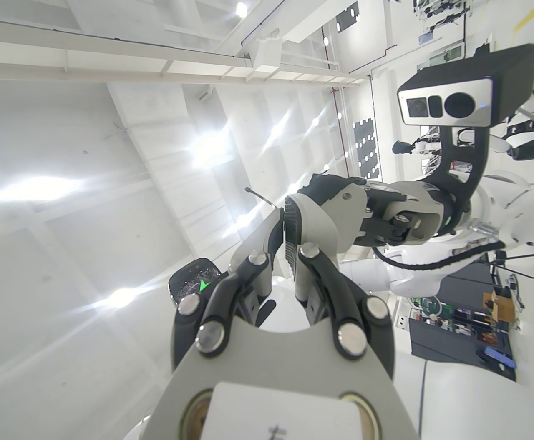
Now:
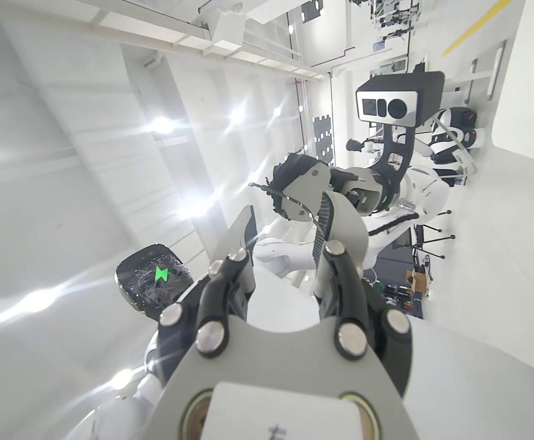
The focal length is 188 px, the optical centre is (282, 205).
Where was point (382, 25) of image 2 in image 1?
[428, 15]
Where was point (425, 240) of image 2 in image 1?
[509, 256]
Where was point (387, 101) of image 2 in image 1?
[443, 97]
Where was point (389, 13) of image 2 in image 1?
[436, 1]
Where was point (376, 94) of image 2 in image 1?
[427, 91]
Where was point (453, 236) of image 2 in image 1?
out of view
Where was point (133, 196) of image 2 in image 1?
[190, 210]
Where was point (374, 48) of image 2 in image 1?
[421, 40]
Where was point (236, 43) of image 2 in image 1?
[274, 65]
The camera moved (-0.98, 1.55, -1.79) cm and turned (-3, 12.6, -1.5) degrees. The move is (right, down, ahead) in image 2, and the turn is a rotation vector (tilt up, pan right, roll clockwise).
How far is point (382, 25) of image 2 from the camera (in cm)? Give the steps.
Same point in image 1: (428, 15)
Lens distortion: small
Without the rotation = (428, 15) rotated by (3, -12.6, 1.5) degrees = (380, 25)
Shift in x = 380 − 382 = -2 px, too small to triangulate
Depth by eye ≈ 482.2 cm
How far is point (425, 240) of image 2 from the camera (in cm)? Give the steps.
Same point in image 1: (509, 256)
Lens distortion: small
Without the rotation = (509, 256) rotated by (3, -12.6, 1.5) degrees = (425, 241)
Shift in y = 241 − 240 = 1 px, too small to triangulate
Depth by eye ≈ 336.3 cm
